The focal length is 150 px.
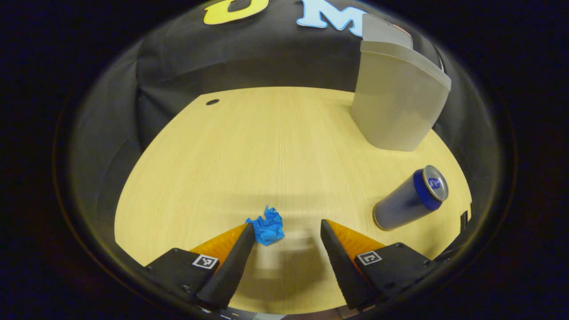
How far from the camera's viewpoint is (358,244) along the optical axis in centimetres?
8.5

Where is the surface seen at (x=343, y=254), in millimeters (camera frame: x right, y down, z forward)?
(44, 75, 77)

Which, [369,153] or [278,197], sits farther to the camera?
[369,153]

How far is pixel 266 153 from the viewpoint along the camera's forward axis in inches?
10.69

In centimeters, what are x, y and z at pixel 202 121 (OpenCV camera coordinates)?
(-24.3, -14.1, 36.2)

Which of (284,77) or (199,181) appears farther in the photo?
(284,77)

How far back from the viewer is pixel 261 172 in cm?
24.2

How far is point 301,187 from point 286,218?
61 mm

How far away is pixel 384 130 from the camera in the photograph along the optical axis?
247 mm

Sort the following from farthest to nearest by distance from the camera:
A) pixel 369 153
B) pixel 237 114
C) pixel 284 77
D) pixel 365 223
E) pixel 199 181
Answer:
pixel 284 77, pixel 237 114, pixel 369 153, pixel 199 181, pixel 365 223

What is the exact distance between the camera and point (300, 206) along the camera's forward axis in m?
0.20

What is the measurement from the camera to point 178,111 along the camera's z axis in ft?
1.88

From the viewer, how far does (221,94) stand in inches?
19.86

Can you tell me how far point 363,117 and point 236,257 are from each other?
40.0 centimetres

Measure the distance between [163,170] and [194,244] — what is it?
201 mm

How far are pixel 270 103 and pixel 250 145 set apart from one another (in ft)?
0.74

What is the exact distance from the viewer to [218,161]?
25.8 centimetres

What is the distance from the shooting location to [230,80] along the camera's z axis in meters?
0.49

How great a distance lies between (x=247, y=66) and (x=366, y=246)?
674 mm

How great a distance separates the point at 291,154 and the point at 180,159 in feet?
0.81

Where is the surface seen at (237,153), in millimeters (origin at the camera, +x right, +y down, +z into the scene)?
(-91, -22, 273)

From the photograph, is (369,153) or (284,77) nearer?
(369,153)

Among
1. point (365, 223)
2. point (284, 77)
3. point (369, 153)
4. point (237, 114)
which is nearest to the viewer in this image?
point (365, 223)
